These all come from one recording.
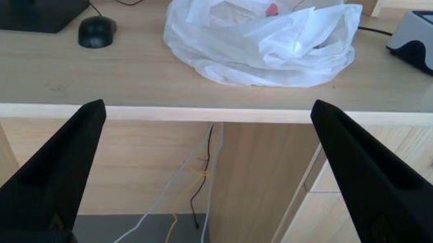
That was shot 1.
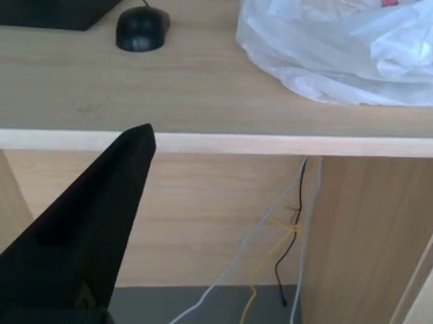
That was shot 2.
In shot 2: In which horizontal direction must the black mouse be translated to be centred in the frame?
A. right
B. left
A.
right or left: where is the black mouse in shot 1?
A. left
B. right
A.
